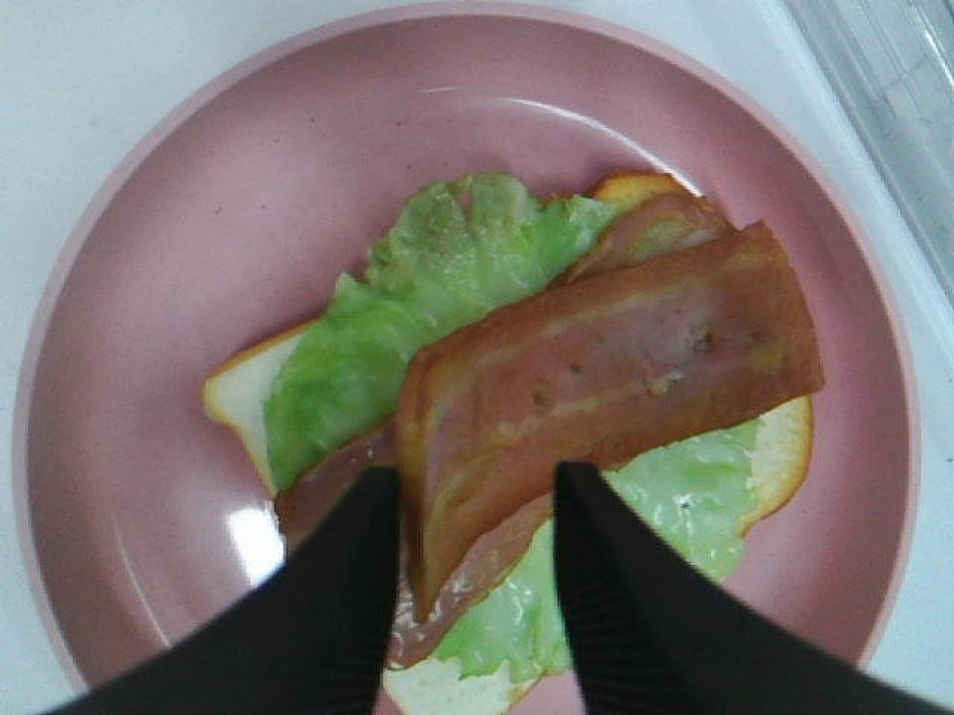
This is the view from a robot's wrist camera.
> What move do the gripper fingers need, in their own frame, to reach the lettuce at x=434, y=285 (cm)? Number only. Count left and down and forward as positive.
0.8, -2.1, 5.8
